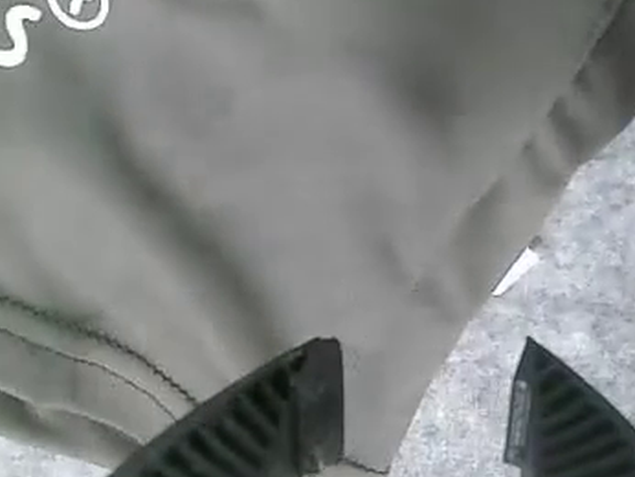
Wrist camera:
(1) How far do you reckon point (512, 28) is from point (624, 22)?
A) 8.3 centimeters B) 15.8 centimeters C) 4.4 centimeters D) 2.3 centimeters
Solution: D
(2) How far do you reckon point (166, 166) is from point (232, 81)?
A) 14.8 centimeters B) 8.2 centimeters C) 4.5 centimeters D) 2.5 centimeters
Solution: D
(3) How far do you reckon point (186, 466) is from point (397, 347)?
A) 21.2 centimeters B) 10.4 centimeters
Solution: B
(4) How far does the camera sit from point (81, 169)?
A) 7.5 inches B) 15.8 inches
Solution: A
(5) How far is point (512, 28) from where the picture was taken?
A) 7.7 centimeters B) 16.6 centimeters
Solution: B
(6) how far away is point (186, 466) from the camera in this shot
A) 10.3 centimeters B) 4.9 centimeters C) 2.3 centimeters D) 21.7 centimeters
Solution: A
